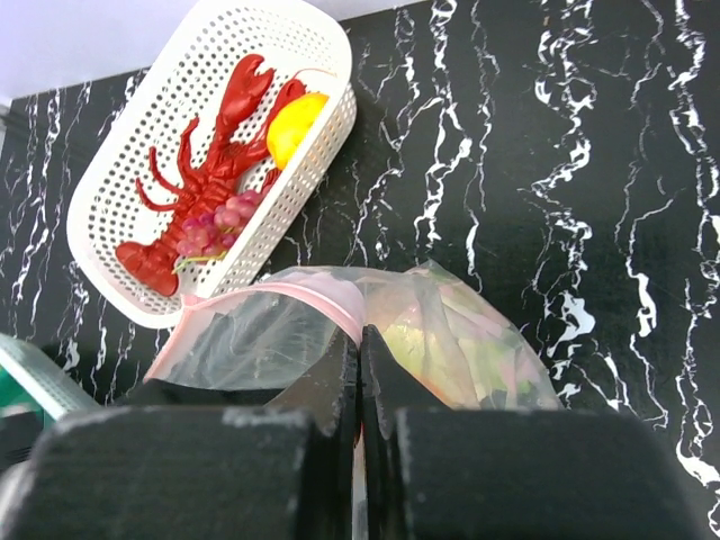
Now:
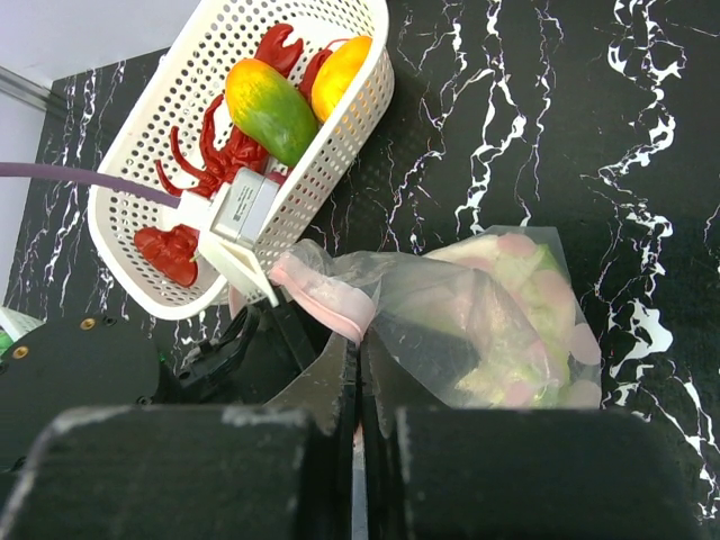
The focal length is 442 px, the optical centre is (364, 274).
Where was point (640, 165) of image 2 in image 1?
[564, 180]
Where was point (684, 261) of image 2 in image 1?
[601, 258]
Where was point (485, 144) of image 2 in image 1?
[437, 163]
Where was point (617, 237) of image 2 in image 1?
[548, 240]
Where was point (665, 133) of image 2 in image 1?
[582, 154]
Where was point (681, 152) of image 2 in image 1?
[595, 169]
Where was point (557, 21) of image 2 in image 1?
[493, 59]
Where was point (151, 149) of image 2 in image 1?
[127, 168]
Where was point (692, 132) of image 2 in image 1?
[603, 153]
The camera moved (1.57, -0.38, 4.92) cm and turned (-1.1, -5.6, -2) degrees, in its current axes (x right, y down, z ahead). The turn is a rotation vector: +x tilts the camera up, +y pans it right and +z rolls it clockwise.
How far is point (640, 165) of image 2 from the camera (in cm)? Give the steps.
Match in image 1: (564, 180)
Lens distortion: small
With the camera's turn undone = (564, 180) rotated by (1.1, 5.6, 2) degrees = (623, 174)
Disparity in x = 623 - 640 = -17 px
Pixels from centre = 623 - 364 = 259 px
Depth = (focal length · move right - pixels from centre · move ahead) / disparity = (442 · 1.57 - 259 · 4.92) / (-17) = (693.94 - 1274.28) / (-17) = -580.34 / (-17) = 34.1 cm
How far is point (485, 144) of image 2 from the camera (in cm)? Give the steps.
Match in image 1: (437, 163)
Lens distortion: small
With the camera's turn undone = (437, 163) rotated by (1.1, 5.6, 2) degrees = (487, 155)
Disparity in y = 155 - 144 = 11 px
Pixels from centre = 155 - 274 = -119 px
Depth = (focal length · move down - pixels from centre · move ahead) / disparity = (442 · (-0.38) - (-119) · 4.92) / 11 = (-167.96 - (-585.48)) / 11 = 417.52 / 11 = 38.0 cm
